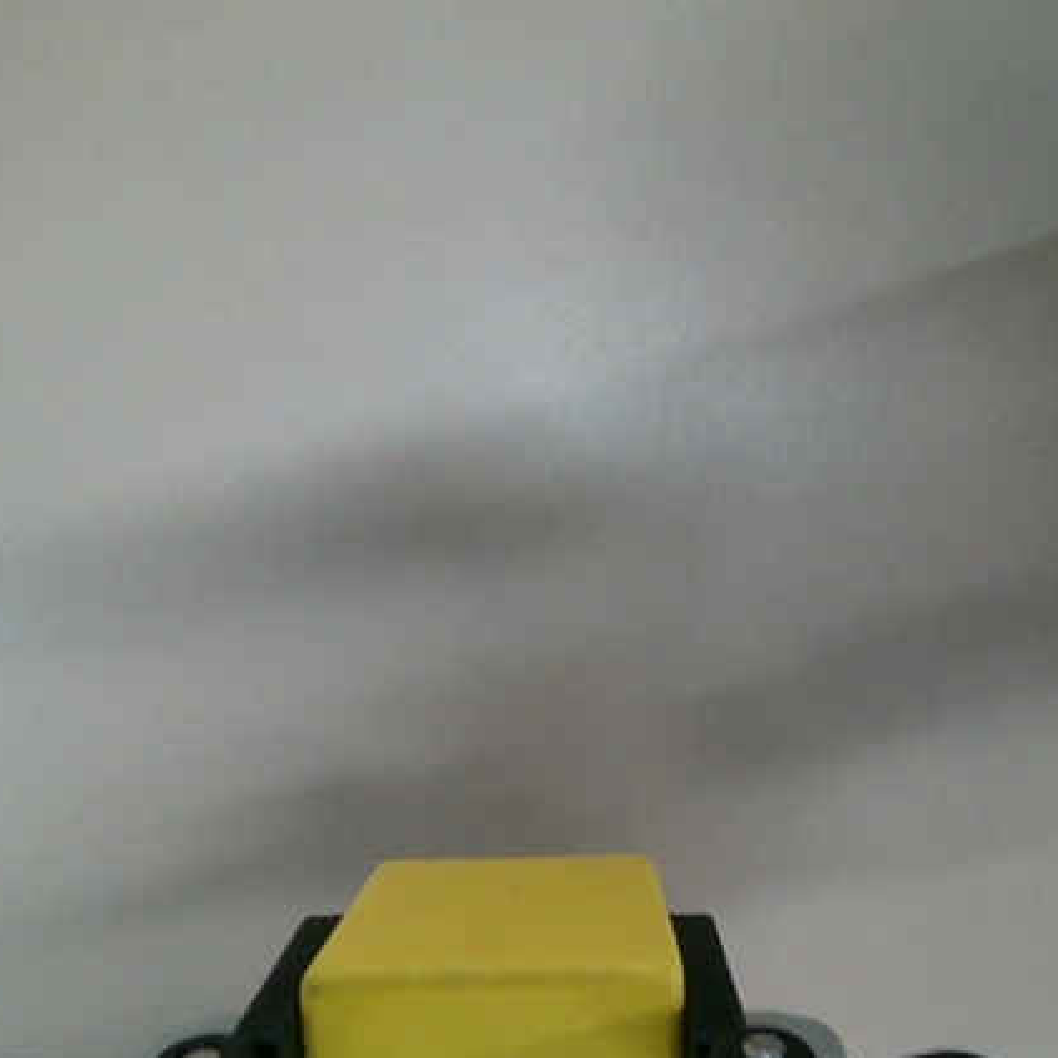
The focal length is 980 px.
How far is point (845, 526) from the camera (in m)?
0.242
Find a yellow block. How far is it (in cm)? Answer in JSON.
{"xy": [491, 998], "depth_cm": 12.4}
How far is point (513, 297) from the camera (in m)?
0.234
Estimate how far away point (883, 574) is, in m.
0.243
